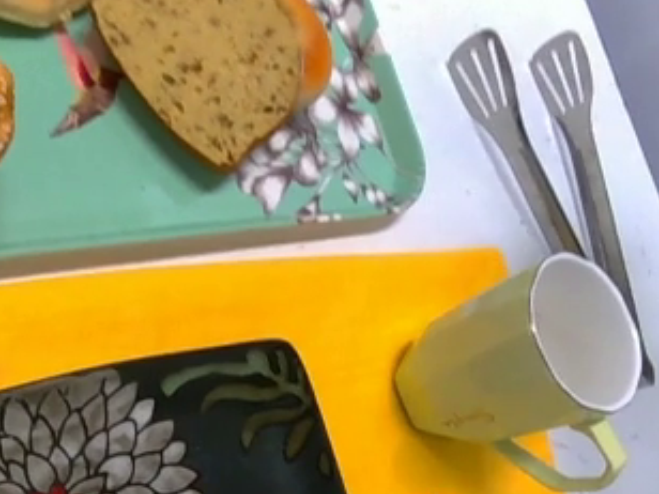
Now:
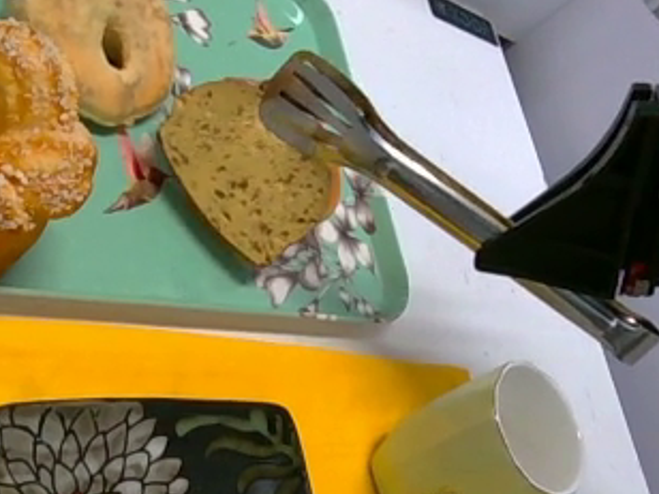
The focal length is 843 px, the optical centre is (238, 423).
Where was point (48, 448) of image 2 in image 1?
[15, 440]
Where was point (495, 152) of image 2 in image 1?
out of view
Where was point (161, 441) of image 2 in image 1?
[147, 405]
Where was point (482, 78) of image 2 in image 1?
out of view
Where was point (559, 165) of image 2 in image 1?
out of view
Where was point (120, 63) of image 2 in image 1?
out of view
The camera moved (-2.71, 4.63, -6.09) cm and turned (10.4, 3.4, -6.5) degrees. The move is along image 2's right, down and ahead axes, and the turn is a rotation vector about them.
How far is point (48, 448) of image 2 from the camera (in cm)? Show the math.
Same point in image 1: (15, 440)
Lens distortion: small
Without the rotation = (15, 440) rotated by (-10.4, -3.4, 6.5) degrees = (-53, 567)
Parallax in y = 567 - 448 = 119 px
Pixels from centre = 567 - 423 = 144 px
Depth = (focal length * move down - pixels from centre * move ahead) / parallax = (843 * 4.63 - 144 * (-6.09)) / 119 = (3903.09 - (-876.96)) / 119 = 4780.05 / 119 = 40.2 cm
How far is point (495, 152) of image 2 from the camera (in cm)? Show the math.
Same point in image 1: out of view, so can't triangulate
Estimated depth ≈ 80.3 cm
